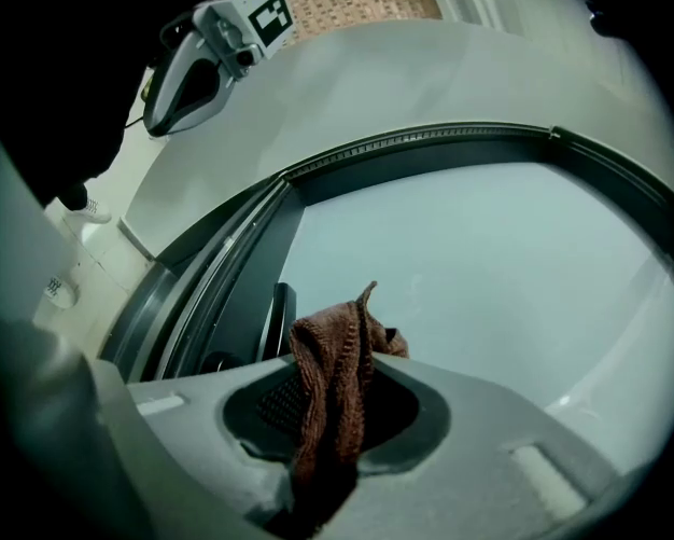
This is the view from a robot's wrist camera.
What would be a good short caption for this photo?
Gripper holding a cloth over a pale surface
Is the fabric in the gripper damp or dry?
The photo can't show for sure whether the fabric is damp or dry.
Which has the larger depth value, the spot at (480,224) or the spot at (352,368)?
the spot at (480,224)
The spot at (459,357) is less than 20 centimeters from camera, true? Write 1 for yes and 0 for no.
1
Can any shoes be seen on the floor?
Yes, on the left side
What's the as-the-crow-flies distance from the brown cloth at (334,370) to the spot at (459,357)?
9 centimeters
